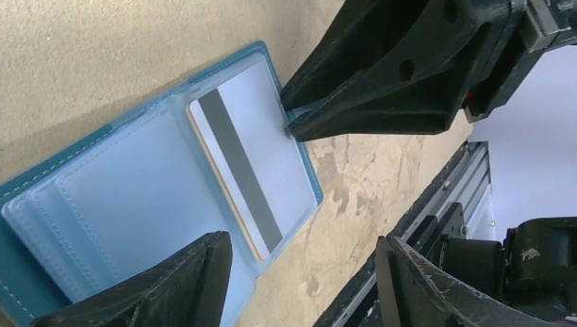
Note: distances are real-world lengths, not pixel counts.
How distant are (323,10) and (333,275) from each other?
0.180 m

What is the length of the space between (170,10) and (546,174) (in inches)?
24.66

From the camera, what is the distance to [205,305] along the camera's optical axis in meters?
0.119

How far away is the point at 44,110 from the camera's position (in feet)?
0.458

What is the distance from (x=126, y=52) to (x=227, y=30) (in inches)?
2.25

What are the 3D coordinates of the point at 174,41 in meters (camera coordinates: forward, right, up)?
(0.179, -0.048, 0.052)

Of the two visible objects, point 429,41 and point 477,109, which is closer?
point 429,41

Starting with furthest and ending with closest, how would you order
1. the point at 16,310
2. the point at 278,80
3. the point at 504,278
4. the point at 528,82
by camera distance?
the point at 528,82 → the point at 504,278 → the point at 278,80 → the point at 16,310

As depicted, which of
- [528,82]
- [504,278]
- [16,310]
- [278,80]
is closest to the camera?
[16,310]

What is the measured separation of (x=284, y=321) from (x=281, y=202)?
2.87 inches

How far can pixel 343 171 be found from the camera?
29.1cm

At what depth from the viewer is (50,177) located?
128 millimetres

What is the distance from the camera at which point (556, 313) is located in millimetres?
322

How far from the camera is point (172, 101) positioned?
16.9 cm

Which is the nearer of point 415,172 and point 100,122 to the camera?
point 100,122

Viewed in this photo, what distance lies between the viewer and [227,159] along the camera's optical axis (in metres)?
0.188

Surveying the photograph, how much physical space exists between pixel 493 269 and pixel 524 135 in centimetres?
32.4

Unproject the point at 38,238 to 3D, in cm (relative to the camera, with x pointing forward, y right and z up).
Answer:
(12.1, -7.1, -2.2)

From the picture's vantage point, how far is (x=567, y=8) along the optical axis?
13.8 cm

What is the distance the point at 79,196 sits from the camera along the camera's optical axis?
0.437 feet

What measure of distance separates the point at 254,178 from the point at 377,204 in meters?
0.162

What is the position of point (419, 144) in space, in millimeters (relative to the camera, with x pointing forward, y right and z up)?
(411, 135, 19)
